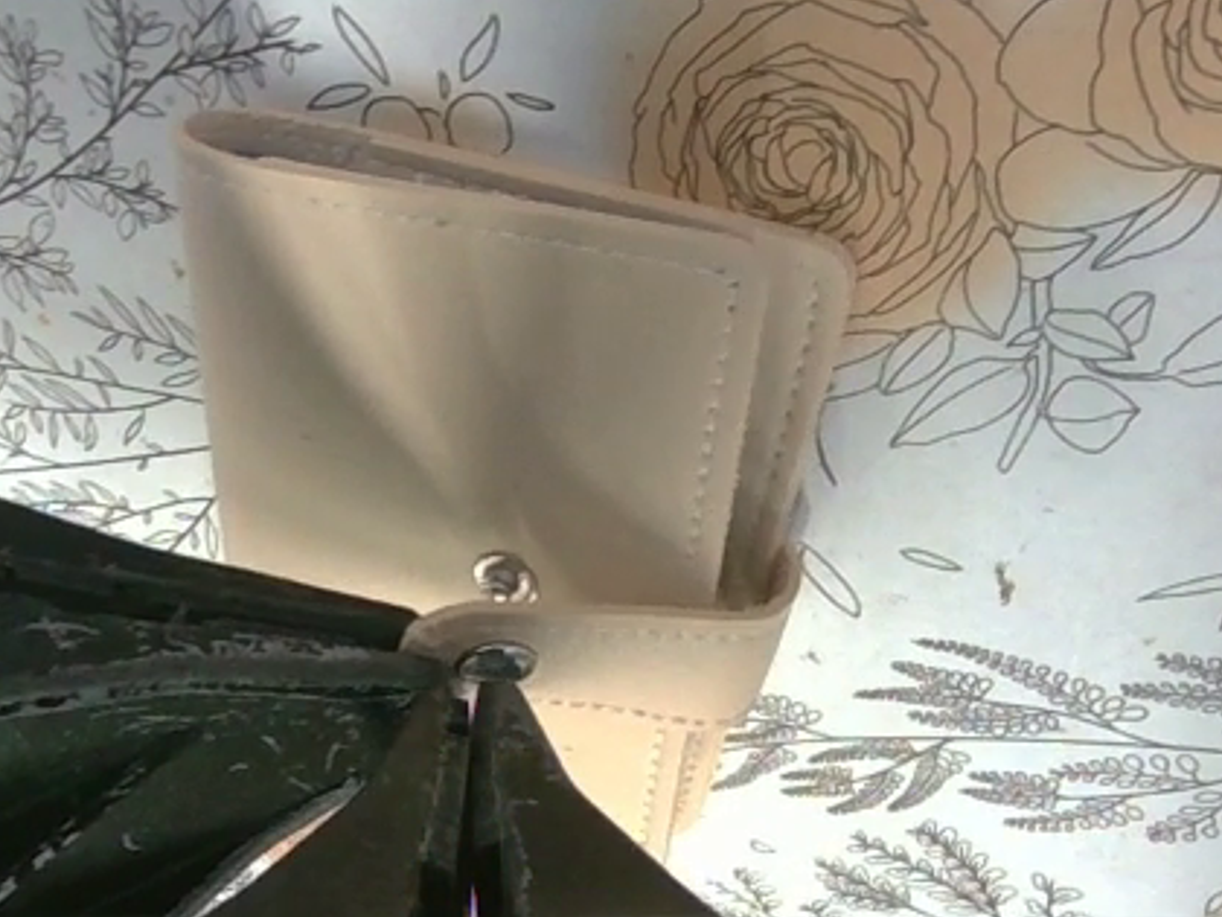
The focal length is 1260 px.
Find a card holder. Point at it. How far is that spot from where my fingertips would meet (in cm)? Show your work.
Where the fingertips would meet: pixel (473, 708), depth: about 14.9 cm
Card holder: pixel (525, 347), depth: about 14.3 cm
Ahead = object depth - fingertip depth = 14.3 - 14.9 = -0.6 cm
Right of the fingertips: about 0.6 cm
Down from the fingertips: about -4.1 cm
Total distance = sqrt(ahead^2 + right^2 + down^2) = sqrt((-0.6)^2 + 0.6^2 + (-4.1)^2) = 4.2 cm
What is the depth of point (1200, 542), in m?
0.142
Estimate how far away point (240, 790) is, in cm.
14.1
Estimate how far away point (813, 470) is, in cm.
15.6
